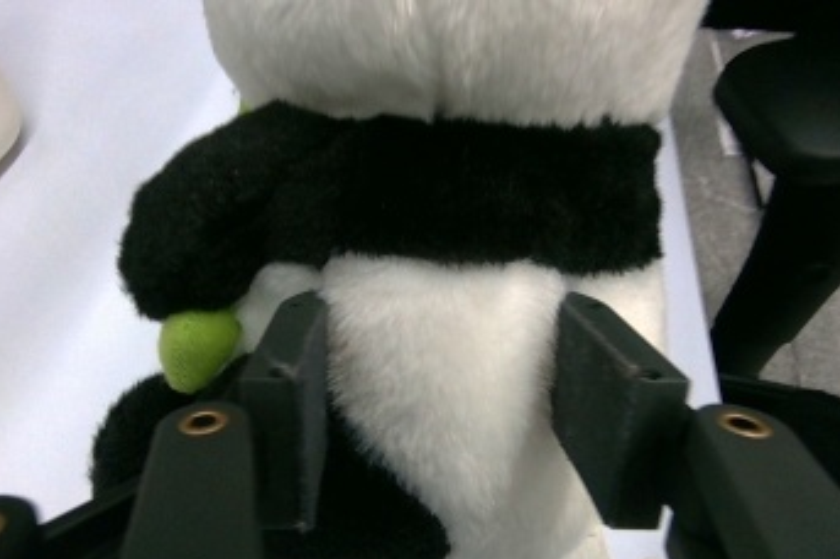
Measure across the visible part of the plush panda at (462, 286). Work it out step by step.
Physical size: about 12.4 cm
Endpoints: (124, 246), (662, 310)
Size in pixels = sqrt((662 - 124)^2 + (310 - 246)^2) = 542 px
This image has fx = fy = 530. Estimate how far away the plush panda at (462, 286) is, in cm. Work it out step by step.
Distance from the camera = focal length * physical size / size in pixels = 530 * 12.4 / 542 = 12.1 cm
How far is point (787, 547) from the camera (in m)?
0.048
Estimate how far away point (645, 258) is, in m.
0.124
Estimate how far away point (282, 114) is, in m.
0.117
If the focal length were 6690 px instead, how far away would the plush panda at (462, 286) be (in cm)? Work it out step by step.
Distance from the camera = focal length * physical size / size in pixels = 6690 * 12.4 / 542 = 153.1 cm
